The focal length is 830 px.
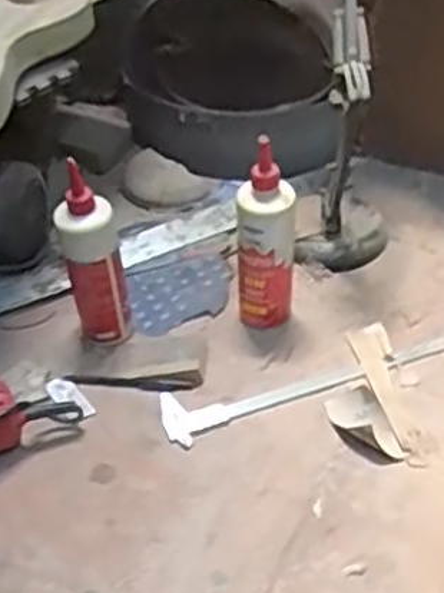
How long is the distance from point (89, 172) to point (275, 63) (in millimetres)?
338

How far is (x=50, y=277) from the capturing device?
108.9cm

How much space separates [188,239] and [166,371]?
0.25 m

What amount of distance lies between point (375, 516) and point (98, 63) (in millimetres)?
877

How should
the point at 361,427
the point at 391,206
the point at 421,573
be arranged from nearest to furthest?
the point at 421,573 < the point at 361,427 < the point at 391,206

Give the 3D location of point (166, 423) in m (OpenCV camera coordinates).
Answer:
(-0.063, 0.145, 0.939)

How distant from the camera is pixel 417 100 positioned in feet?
3.96

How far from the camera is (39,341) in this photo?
40.42 inches

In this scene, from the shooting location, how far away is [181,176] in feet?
4.10

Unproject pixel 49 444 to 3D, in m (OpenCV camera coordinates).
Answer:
(-0.195, 0.167, 0.917)

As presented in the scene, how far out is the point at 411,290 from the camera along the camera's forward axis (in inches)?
43.18

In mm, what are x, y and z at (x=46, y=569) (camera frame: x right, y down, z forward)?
(-177, 274, 801)

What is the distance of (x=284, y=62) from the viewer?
1361 millimetres

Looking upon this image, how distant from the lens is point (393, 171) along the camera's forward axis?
1284mm

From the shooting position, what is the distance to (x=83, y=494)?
870 mm

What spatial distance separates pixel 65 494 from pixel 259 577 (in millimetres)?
230

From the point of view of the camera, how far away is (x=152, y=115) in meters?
1.26

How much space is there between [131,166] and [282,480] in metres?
0.58

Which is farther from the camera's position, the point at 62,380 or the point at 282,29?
the point at 282,29

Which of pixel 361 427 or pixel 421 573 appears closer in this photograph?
pixel 421 573

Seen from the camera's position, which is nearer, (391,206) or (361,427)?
(361,427)

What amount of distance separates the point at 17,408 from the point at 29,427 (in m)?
0.04

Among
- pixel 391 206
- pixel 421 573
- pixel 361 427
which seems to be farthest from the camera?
pixel 391 206
